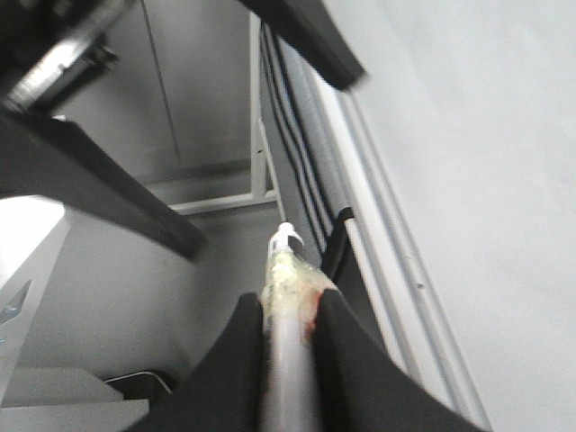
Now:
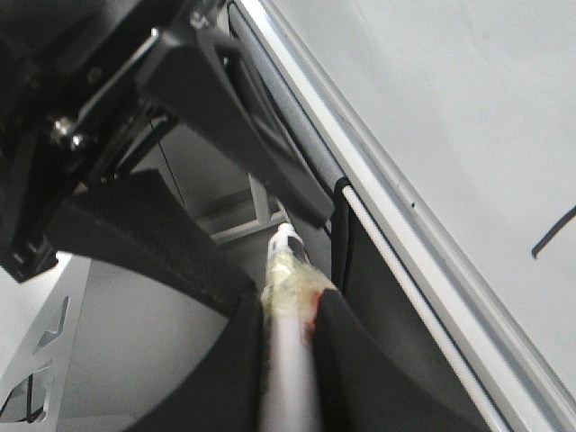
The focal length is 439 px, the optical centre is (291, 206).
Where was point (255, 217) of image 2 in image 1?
[249, 190]
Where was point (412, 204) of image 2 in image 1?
[420, 285]
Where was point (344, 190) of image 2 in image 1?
[347, 221]
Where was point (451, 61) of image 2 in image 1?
[509, 175]
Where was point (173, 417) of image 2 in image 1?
on the gripper
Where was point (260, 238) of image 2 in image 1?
[252, 212]
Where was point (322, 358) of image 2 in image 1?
on the gripper
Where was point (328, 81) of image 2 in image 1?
[354, 110]
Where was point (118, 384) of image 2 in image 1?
[82, 331]
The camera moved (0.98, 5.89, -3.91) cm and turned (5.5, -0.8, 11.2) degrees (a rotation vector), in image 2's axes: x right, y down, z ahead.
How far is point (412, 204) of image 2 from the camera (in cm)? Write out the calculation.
Same point in image 1: (420, 285)
Lens distortion: small
With the camera's turn undone = (420, 285) rotated by (-5.5, 0.8, -11.2) degrees = (447, 301)
Parallax in y = 301 − 204 = 97 px
Pixels from centre = 301 − 206 = 95 px
Depth = (focal length × move down − pixels from centre × move ahead) ÷ parallax = (439 × 5.89 − 95 × (-3.91)) ÷ 97 = (2585.71 − (-371.45)) ÷ 97 = 2957.16 ÷ 97 = 30.5 cm
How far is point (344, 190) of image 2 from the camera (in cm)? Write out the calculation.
Same point in image 1: (347, 221)
Lens distortion: small
With the camera's turn undone = (347, 221) rotated by (-5.5, 0.8, -11.2) degrees = (360, 251)
Parallax in y = 251 − 190 = 61 px
Pixels from centre = 251 − 206 = 45 px
Depth = (focal length × move down − pixels from centre × move ahead) ÷ parallax = (439 × 5.89 − 45 × (-3.91)) ÷ 61 = (2585.71 − (-175.95)) ÷ 61 = 2761.66 ÷ 61 = 45.3 cm
